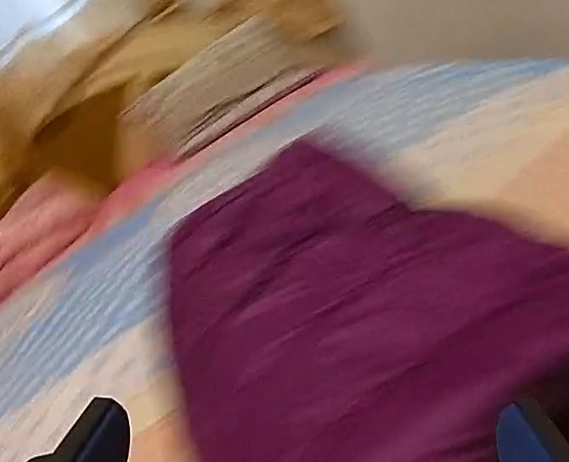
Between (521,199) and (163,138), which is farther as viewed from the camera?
(163,138)

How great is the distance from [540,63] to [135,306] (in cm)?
75.6

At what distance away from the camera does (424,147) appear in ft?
2.259

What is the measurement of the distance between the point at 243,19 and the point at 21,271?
116.9 centimetres

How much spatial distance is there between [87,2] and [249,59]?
62.6 centimetres

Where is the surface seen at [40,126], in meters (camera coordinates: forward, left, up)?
(1.685, 0.861, 0.373)

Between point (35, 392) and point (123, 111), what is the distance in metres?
1.319

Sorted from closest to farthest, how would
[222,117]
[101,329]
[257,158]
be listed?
1. [101,329]
2. [257,158]
3. [222,117]

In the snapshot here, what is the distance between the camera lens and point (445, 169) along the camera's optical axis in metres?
0.591

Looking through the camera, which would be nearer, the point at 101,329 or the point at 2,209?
the point at 101,329

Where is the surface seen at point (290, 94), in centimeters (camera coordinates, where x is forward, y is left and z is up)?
(163.5, -1.5, 43.4)

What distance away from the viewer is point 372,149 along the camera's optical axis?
2.608ft

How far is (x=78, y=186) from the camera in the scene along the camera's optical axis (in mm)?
1795

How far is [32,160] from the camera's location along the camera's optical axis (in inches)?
67.96

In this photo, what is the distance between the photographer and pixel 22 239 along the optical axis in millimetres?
1391

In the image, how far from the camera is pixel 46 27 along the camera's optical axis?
161.6cm

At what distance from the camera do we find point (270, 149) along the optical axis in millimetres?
1106
